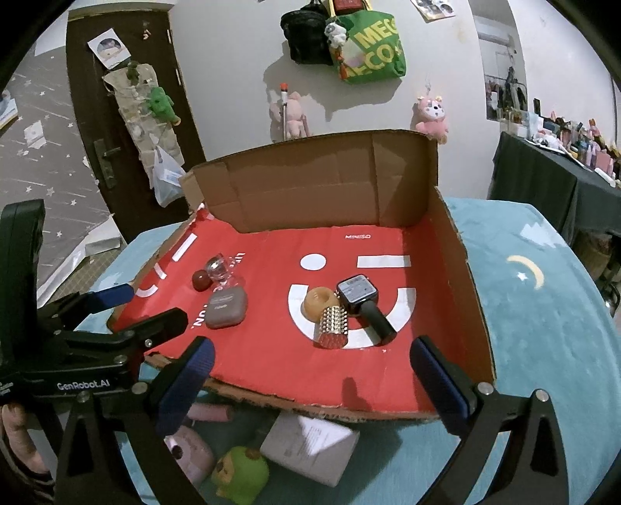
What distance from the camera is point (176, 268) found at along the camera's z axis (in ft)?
1.004

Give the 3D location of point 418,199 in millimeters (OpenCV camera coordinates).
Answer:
(144, -93, 285)

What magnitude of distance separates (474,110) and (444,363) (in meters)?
1.382

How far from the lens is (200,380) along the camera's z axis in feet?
0.289

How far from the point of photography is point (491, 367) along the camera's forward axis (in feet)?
0.303

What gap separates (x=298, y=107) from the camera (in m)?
1.016

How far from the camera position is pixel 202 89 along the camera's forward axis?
1050 mm

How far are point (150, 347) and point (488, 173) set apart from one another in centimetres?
155.0

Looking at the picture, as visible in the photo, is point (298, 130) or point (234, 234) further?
point (298, 130)

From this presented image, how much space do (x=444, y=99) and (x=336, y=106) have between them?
57.5cm

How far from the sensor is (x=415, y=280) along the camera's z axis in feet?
0.798

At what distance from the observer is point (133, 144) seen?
0.830 metres

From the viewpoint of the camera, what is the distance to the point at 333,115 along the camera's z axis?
41.94 inches

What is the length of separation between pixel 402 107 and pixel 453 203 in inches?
37.05

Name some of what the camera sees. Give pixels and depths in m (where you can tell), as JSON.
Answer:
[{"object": "studded gold cylinder", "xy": [332, 326], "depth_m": 0.194}, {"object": "white carton", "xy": [310, 446], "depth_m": 0.125}, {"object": "green toy", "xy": [243, 471]}]

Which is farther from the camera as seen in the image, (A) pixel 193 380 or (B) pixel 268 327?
(B) pixel 268 327

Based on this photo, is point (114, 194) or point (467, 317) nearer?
point (467, 317)

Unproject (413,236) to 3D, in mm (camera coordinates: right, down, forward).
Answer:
(137, -44, 296)
